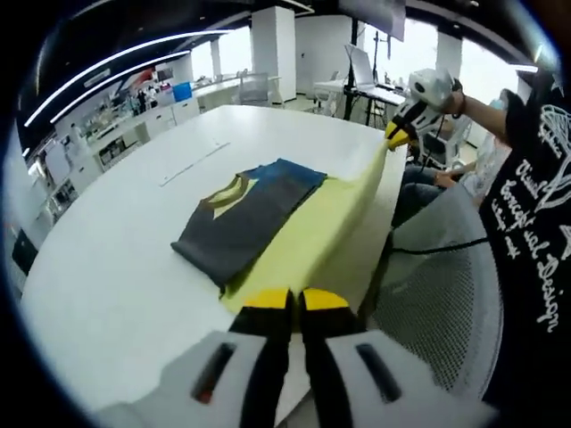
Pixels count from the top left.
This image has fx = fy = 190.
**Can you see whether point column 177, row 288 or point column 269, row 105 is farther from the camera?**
point column 269, row 105

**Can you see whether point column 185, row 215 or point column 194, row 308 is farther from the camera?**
point column 185, row 215

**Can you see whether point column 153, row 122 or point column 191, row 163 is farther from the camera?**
point column 153, row 122

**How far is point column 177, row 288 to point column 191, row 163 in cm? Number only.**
42.5

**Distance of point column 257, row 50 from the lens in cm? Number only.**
331.4

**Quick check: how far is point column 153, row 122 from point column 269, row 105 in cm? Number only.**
174.5

